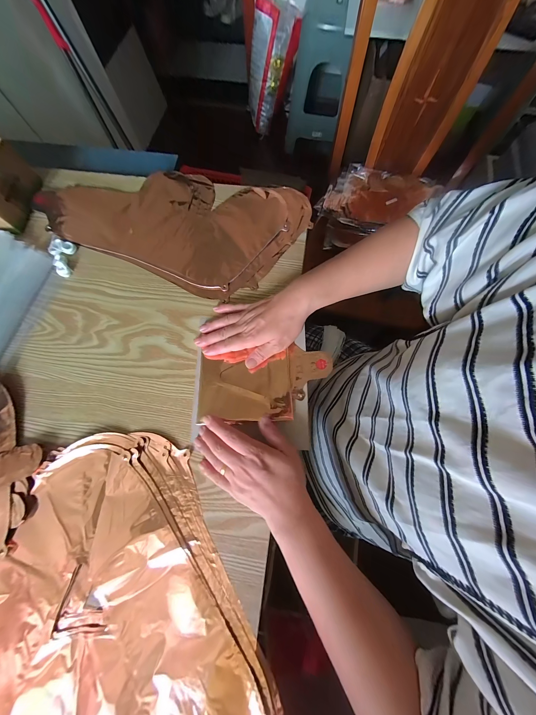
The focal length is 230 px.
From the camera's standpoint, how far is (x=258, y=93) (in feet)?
5.079

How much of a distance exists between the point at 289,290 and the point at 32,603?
507 mm

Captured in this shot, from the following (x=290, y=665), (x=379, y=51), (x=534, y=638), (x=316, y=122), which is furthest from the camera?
(x=316, y=122)

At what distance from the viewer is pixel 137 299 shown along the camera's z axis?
14.95 inches

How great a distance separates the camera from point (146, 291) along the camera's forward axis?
0.383 m

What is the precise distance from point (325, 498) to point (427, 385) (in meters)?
0.326

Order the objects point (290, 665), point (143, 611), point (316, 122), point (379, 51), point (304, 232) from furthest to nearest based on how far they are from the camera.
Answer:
1. point (316, 122)
2. point (379, 51)
3. point (290, 665)
4. point (304, 232)
5. point (143, 611)

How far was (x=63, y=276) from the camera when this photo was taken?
0.389m

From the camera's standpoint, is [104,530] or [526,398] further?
[104,530]

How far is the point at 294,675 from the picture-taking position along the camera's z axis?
0.544 meters

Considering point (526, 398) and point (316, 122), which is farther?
point (316, 122)

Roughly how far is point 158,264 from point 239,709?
1.908ft

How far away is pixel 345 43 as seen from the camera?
1.228 meters

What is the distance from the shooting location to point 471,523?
0.532 ft

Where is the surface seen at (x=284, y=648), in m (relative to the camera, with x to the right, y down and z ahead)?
(0.042, 0.732, 0.577)

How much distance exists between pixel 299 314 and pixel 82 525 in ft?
1.286

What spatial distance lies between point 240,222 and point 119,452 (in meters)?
0.414

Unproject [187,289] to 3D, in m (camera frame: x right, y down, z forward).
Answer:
(-0.134, -0.114, 0.382)

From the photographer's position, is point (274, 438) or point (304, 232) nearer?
point (274, 438)

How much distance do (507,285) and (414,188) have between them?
0.729 meters

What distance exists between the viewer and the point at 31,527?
29.7cm

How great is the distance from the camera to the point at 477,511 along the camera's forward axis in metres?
0.162

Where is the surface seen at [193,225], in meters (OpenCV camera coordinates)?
(-0.133, -0.237, 0.408)
